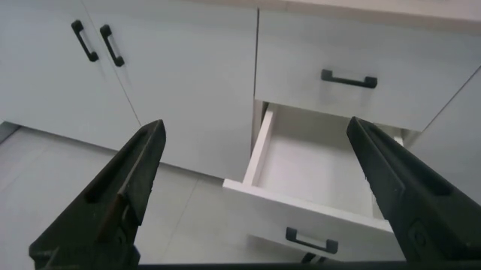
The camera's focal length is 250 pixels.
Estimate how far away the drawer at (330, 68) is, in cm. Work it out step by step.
Actual span ≈ 37.3 cm
Edges: (257, 59), (461, 85)
Span in the image = √((461 - 257)² + (85 - 59)²) = 206 px
Distance = focal length × actual span / span in the image = 250 × 37.3 / 206 = 45.3 cm
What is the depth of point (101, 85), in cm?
71.9
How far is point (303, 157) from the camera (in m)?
0.695
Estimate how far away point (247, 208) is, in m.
0.482
